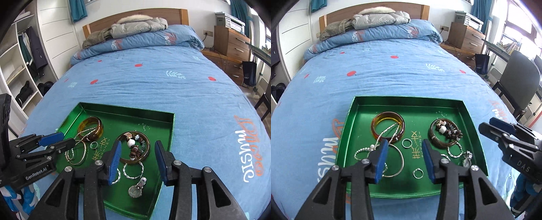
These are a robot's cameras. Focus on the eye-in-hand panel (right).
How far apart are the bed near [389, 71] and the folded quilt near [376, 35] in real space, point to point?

70.2 centimeters

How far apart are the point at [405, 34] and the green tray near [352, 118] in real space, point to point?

100.7 centimeters

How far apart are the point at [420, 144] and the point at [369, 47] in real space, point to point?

75.8 centimeters

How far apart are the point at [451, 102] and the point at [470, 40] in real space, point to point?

157.3 centimeters

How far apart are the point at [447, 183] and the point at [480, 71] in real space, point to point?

173.9 centimeters

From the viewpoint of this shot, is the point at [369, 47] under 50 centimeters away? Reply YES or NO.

NO

